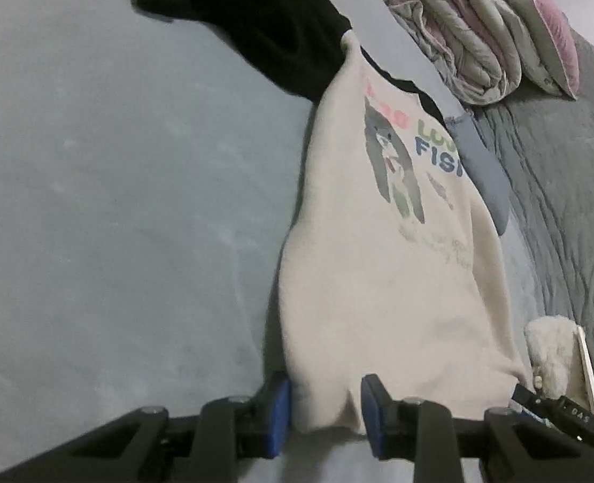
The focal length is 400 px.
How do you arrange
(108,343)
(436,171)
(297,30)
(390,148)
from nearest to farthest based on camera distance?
(108,343)
(297,30)
(390,148)
(436,171)

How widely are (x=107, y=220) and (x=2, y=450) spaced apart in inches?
2.94

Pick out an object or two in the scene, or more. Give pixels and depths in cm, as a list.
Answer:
- blue-grey bedspread [60,178]: 10.7 cm

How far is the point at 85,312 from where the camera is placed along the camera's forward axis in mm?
99

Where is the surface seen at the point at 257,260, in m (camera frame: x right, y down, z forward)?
(-0.016, 0.008, 0.165)

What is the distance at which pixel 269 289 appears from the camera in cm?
16.3

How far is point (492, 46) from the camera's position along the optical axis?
0.98 meters

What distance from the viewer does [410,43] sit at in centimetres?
88.9

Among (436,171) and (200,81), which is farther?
(436,171)

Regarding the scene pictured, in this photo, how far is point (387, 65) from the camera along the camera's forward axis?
0.54 metres

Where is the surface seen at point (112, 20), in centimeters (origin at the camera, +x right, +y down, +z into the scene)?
(-8.5, -10.2, 14.7)

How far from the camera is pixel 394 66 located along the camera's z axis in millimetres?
576

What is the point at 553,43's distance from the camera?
90.7 cm

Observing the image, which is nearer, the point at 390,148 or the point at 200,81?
the point at 200,81

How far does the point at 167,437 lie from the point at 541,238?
40.65 inches

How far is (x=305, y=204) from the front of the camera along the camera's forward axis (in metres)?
0.20

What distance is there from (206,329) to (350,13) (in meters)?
0.55

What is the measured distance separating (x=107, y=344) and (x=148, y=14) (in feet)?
0.53
